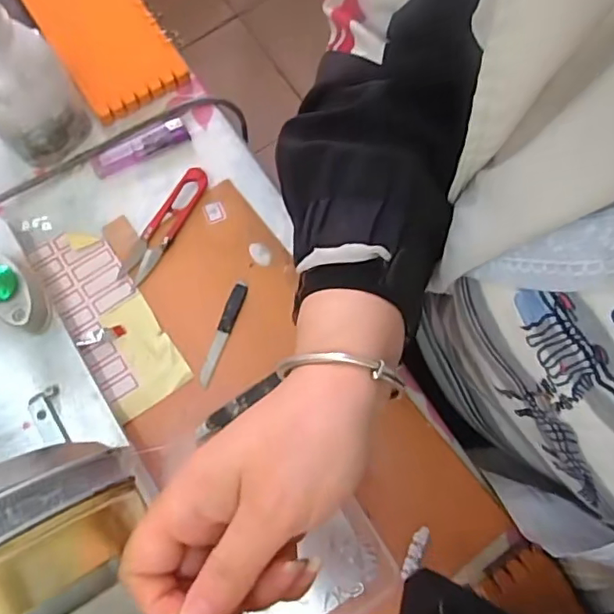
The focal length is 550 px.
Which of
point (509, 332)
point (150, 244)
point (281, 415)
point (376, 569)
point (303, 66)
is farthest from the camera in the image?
point (303, 66)

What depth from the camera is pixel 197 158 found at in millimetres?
429

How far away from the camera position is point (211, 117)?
438 millimetres

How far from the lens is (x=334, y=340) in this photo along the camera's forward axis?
0.780 feet

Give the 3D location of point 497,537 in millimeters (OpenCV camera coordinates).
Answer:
(129, 155, 371)

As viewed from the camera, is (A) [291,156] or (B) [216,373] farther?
(B) [216,373]

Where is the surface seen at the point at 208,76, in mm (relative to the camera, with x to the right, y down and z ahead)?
(-213, -499, 1193)

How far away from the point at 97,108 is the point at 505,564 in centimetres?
44.5

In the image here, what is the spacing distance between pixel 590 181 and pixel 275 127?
1081 mm

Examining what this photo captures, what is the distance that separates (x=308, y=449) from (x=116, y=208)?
0.283m

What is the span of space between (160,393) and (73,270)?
0.368ft

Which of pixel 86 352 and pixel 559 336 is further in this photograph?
pixel 86 352

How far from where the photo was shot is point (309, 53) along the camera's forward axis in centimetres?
121.7

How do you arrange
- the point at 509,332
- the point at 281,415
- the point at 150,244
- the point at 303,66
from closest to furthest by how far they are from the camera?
the point at 281,415 → the point at 509,332 → the point at 150,244 → the point at 303,66

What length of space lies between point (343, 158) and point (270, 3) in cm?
114.3

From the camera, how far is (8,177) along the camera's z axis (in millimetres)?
429

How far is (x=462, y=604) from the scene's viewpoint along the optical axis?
0.917ft

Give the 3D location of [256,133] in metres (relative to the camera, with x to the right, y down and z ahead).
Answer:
(-0.108, -0.374, 1.182)

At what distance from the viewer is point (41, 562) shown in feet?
0.674

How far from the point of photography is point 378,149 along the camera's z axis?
0.873 ft

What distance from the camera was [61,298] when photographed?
1.311ft

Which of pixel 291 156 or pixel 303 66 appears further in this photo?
pixel 303 66

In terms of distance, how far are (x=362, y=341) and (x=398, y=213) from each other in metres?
0.065
